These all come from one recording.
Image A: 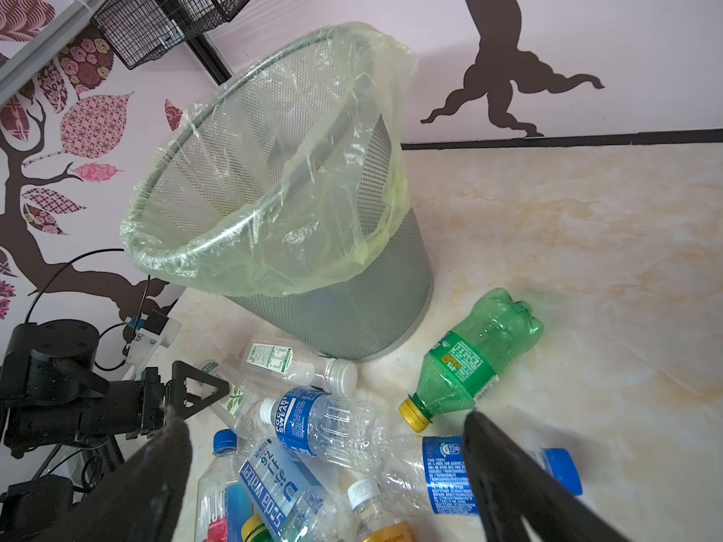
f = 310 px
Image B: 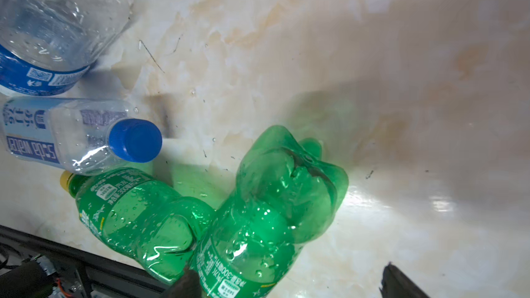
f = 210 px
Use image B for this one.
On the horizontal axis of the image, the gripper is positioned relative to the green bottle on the right.
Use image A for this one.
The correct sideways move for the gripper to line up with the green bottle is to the right.
